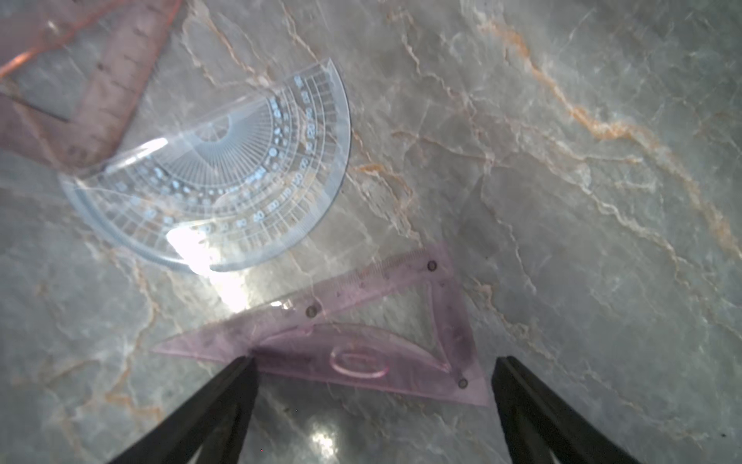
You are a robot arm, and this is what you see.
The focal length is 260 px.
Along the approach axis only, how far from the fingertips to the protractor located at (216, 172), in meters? 0.035 meters
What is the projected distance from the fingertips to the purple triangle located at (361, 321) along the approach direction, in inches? 0.6 inches
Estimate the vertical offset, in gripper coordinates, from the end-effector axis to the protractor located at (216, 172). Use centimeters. up by 6.0 centimeters
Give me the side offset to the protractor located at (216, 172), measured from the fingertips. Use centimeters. left by 6.1 centimeters
